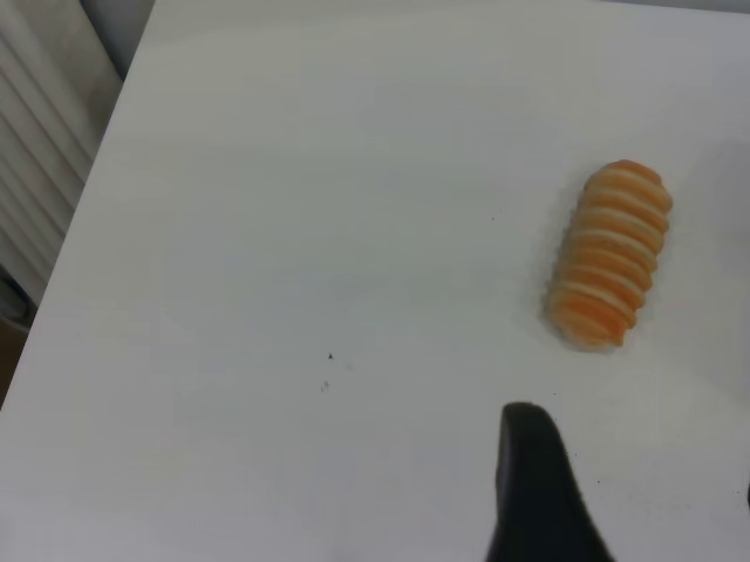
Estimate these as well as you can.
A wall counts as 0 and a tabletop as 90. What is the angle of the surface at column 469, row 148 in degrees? 90 degrees.
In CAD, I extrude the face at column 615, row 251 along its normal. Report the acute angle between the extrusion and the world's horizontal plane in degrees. 89 degrees.
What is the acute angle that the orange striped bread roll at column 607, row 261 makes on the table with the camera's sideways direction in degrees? 67 degrees.
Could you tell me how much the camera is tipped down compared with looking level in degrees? 63 degrees.
